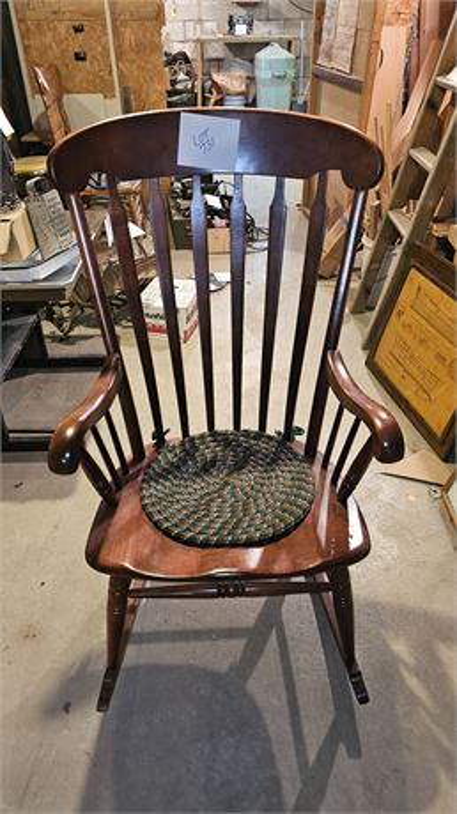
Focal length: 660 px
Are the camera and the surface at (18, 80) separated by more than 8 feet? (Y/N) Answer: Y
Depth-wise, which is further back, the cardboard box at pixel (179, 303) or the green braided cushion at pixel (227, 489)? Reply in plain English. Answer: In terms of distance to the camera, between the cardboard box at pixel (179, 303) and the green braided cushion at pixel (227, 489) the larger belongs to the cardboard box.
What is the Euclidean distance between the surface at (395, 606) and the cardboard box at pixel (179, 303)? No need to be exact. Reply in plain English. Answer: The direct distance between the surface at (395, 606) and the cardboard box at pixel (179, 303) works out to 5 feet.
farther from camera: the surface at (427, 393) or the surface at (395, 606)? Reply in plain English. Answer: In terms of distance to the camera, between the surface at (427, 393) and the surface at (395, 606) the larger belongs to the surface at (427, 393).
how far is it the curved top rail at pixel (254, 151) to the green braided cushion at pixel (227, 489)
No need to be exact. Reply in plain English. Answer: The segment joining the curved top rail at pixel (254, 151) and the green braided cushion at pixel (227, 489) has a length of 2 feet.
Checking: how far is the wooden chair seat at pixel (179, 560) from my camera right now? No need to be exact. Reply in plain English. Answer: The camera is separated from the wooden chair seat at pixel (179, 560) by 4 feet.
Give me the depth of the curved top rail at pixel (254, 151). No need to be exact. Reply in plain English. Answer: From the look of it, the curved top rail at pixel (254, 151) is 4 feet from the camera.
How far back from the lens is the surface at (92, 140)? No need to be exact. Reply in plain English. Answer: From the viewpoint of this photo, the surface at (92, 140) is 4 feet away.
